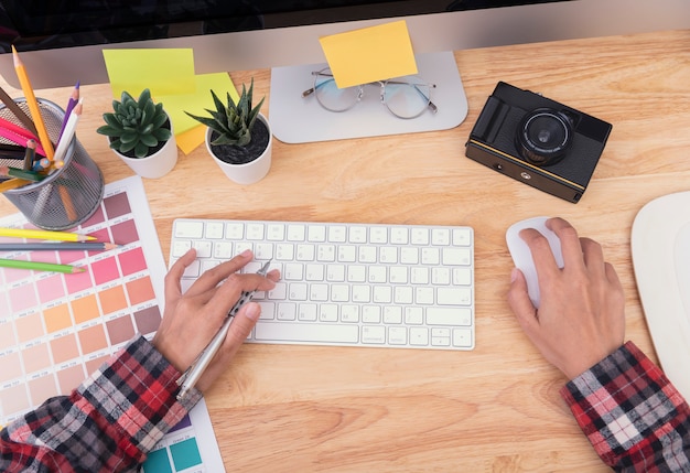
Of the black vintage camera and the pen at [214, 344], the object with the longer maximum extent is the pen.
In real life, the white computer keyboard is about 275 millimetres long.
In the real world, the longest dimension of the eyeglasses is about 124 millimetres.
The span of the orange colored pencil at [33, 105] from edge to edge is 8 millimetres.
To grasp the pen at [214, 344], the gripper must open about 10 millimetres.
